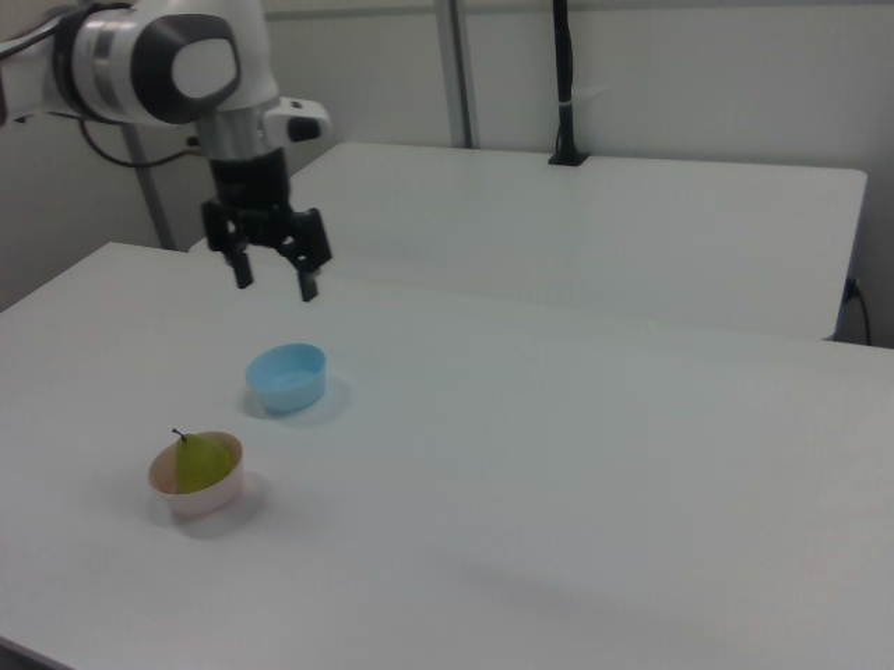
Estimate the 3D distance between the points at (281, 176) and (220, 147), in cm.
7.1
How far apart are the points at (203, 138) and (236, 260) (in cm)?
16.3
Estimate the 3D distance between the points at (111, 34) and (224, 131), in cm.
13.6
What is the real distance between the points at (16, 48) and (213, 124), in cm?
17.3
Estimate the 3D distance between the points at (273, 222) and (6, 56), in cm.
28.0
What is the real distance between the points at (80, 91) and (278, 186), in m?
0.20
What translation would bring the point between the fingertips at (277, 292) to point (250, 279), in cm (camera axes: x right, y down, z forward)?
-3.5, -1.5, 2.2
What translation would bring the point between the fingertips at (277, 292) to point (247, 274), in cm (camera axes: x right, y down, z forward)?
-3.7, -2.1, 1.6
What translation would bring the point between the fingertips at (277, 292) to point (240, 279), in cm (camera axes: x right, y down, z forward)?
-4.2, -1.5, 0.8
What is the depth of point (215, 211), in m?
0.92
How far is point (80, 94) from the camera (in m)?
0.73
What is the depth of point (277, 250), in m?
0.89
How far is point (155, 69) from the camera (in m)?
0.69
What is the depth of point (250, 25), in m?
0.78
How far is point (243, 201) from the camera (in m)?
0.85
